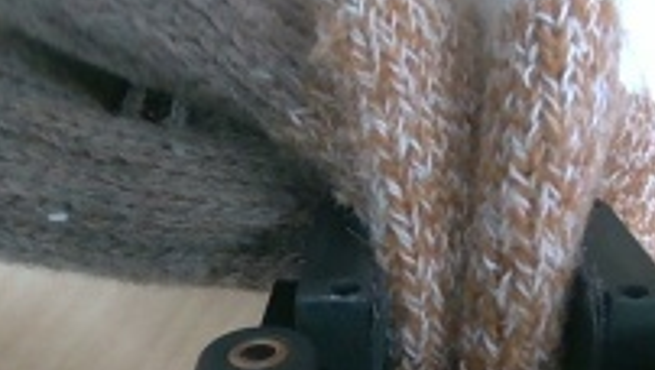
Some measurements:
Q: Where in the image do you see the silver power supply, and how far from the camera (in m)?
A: I'd need a view that shows the silver power supply, and this one doesn't.
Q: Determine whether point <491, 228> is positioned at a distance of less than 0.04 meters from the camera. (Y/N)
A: N
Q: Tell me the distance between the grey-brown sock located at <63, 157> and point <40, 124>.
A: Roughly 0.006 meters.
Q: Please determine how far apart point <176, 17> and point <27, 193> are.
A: It's about 0.034 meters.
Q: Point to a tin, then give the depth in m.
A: No tin in view, so I can't say.
